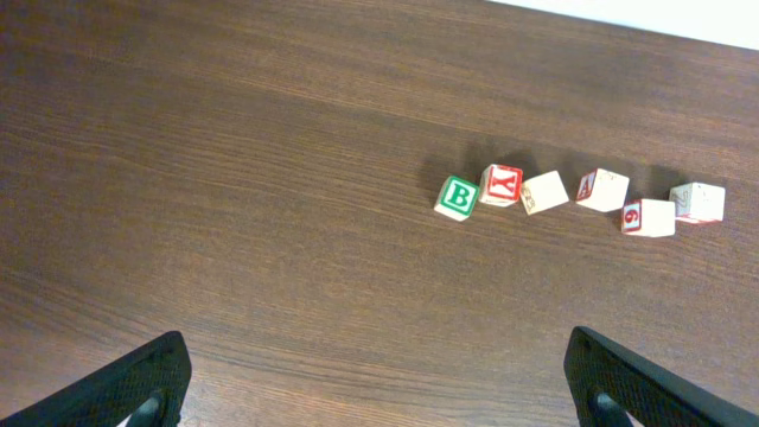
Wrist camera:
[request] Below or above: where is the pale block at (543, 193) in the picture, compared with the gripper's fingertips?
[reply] The pale block at (543, 193) appears above the gripper's fingertips in the picture.
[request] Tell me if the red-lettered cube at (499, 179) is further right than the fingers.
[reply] yes
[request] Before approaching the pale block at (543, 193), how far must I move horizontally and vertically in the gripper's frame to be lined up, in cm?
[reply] Aligning the claw with the pale block at (543, 193) in the gripper's frame takes 14.9 cm to the right and 6.5 cm down.
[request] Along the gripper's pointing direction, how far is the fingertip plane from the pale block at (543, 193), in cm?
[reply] Around 25.3 cm to go.
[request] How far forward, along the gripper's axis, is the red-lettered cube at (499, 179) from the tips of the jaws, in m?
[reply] 0.259 m ahead.
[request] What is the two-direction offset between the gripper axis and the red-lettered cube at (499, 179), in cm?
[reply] Go 10.9 cm to the right and 5.4 cm down.
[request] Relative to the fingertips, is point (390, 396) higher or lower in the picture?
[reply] Point (390, 396) is lower in the picture.
